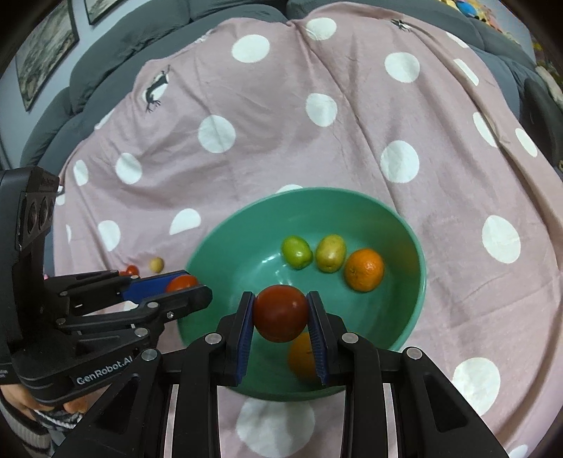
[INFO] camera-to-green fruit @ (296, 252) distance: 24.3 centimetres.
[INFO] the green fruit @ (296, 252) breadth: 3.3 centimetres.
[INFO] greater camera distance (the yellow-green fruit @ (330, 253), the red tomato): The yellow-green fruit.
